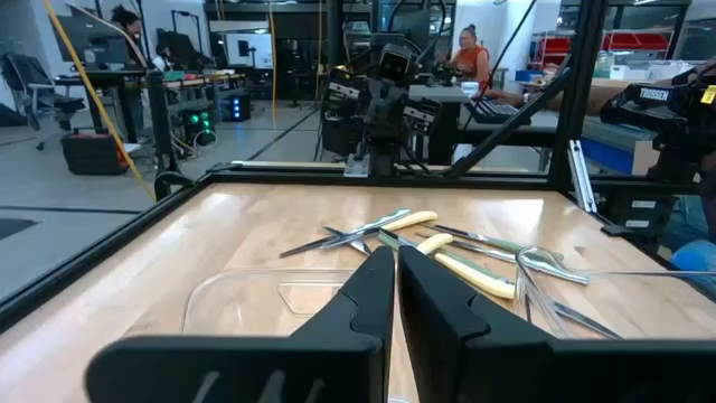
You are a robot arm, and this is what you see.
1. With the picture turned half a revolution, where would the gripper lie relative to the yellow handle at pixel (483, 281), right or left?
right
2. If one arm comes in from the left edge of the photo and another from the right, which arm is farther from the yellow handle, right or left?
left
